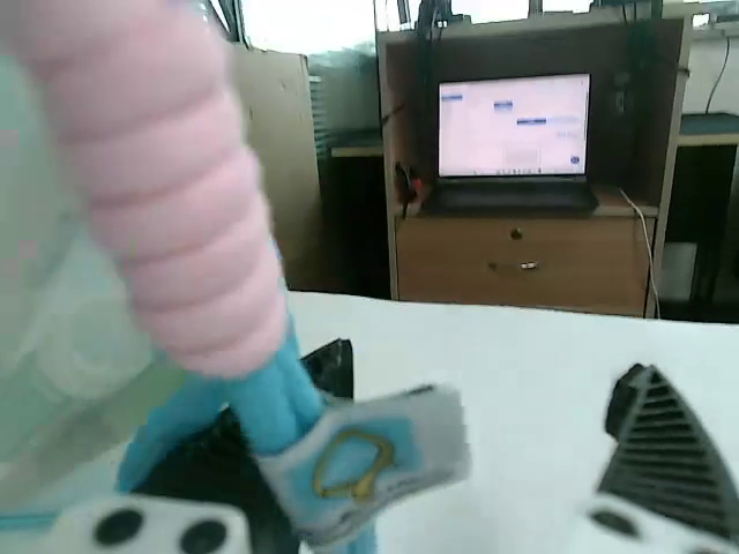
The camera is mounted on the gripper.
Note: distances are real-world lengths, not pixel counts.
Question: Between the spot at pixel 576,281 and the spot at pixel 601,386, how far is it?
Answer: 78.5 centimetres.

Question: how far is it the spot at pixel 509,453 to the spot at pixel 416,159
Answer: 95.8 centimetres.

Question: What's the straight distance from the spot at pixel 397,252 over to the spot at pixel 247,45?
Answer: 53.2 centimetres.

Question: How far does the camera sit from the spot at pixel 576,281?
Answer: 97.7 centimetres.

